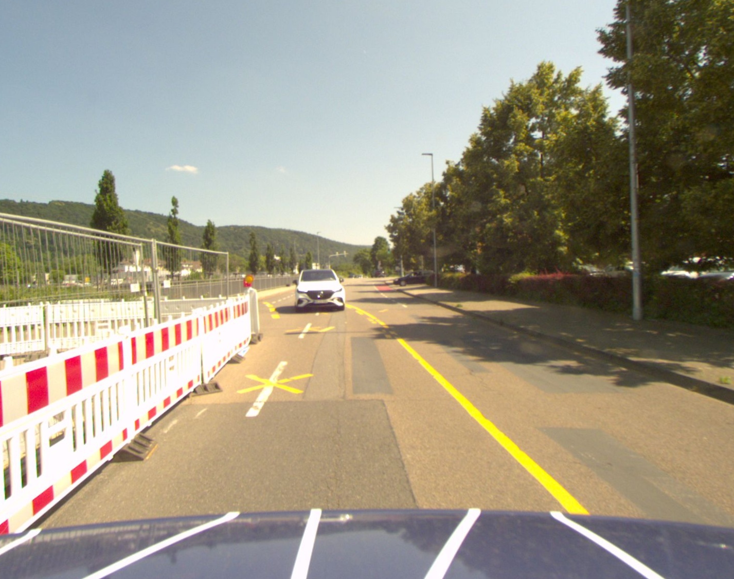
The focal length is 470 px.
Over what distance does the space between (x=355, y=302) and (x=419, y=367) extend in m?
15.8

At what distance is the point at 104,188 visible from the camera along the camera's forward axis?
18.3 m

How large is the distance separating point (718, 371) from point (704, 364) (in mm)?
415

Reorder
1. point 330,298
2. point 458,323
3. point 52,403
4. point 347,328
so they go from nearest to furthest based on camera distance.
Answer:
point 52,403 < point 347,328 < point 458,323 < point 330,298

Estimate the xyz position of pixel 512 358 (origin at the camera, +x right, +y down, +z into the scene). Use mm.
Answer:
(2616, 1278, 9085)

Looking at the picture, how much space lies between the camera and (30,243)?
3.26 meters

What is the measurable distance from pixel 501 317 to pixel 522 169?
11069 mm

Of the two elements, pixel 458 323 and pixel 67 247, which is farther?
pixel 458 323

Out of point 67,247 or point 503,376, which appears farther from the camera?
point 503,376

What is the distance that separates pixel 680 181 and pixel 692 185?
0.82 metres

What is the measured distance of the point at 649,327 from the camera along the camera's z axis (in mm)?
11809

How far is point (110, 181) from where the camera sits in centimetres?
1847

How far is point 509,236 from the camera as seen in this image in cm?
2143

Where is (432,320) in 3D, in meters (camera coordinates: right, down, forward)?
(2.01, 0.98, 15.62)

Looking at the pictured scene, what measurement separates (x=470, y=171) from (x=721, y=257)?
17091 millimetres

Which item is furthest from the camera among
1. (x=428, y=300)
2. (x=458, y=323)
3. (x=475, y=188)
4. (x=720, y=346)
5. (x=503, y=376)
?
(x=475, y=188)

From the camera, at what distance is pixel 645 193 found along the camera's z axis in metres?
11.9

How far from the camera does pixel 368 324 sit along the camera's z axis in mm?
14555

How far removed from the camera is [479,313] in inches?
641

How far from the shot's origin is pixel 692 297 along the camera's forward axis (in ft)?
35.5

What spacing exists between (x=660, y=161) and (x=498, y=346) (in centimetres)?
595

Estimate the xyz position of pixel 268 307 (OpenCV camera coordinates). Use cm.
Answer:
(-491, 89, 2224)

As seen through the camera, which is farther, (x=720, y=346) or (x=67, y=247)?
(x=720, y=346)
